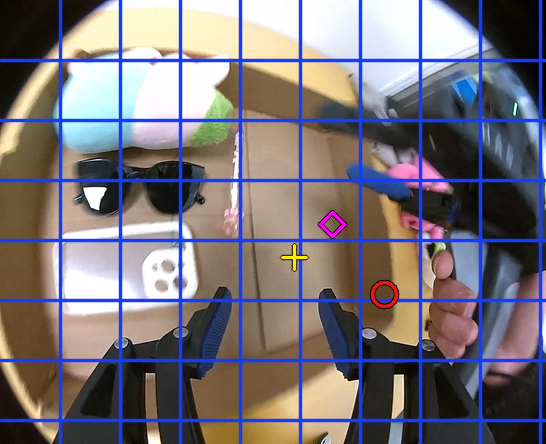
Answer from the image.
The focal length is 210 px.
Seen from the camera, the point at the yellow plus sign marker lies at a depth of 26.7cm.
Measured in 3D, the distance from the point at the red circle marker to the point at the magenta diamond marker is 13.7cm.
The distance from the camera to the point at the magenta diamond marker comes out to 31.6cm.
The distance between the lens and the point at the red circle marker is 27.7cm.
